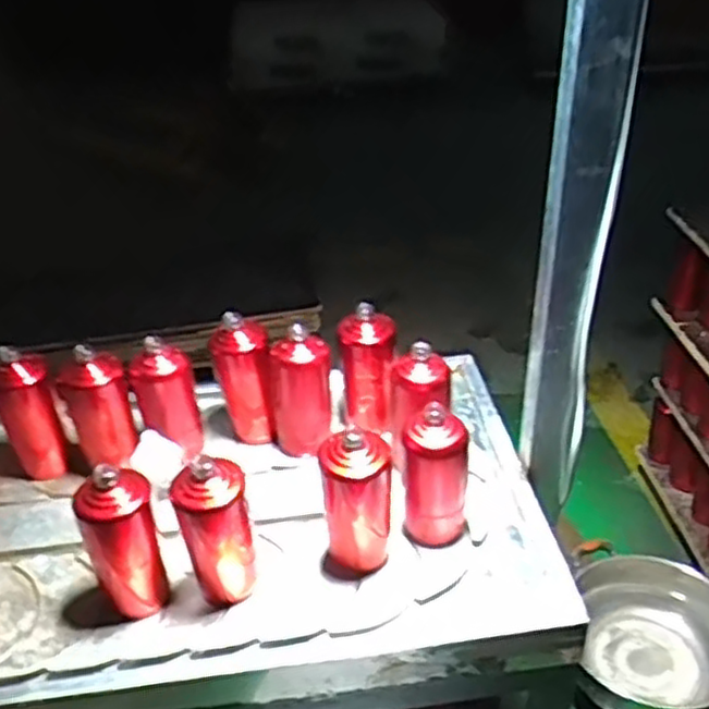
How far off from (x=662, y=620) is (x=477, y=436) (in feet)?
2.332

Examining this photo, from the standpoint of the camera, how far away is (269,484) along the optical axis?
3.764 ft

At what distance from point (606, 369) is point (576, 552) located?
3.701 ft

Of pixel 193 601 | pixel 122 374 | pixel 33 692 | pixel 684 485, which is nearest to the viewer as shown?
pixel 33 692

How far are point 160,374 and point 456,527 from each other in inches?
17.96

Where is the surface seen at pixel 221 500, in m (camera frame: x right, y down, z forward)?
(-0.147, 0.162, 0.891)

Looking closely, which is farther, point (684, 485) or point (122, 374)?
point (684, 485)

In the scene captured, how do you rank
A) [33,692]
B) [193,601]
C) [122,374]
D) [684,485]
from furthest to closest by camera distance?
1. [684,485]
2. [122,374]
3. [193,601]
4. [33,692]

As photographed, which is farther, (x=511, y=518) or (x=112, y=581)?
(x=511, y=518)

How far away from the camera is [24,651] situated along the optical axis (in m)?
0.907

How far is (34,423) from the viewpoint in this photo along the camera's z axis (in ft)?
3.717

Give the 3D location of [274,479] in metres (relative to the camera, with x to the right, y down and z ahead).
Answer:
(-0.114, 0.179, 1.150)

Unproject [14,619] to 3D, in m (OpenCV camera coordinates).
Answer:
(-0.403, 0.314, 0.957)

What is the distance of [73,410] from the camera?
1.137 meters

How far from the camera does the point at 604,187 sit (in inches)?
34.98

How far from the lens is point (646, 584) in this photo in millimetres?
1611

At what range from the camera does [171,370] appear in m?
1.121

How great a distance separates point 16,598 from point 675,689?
1189mm

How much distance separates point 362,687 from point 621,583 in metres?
0.894

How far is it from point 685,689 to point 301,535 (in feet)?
3.015

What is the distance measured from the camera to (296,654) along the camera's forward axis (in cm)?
93.8

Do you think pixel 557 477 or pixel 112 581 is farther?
pixel 557 477

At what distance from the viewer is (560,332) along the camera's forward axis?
0.979 meters
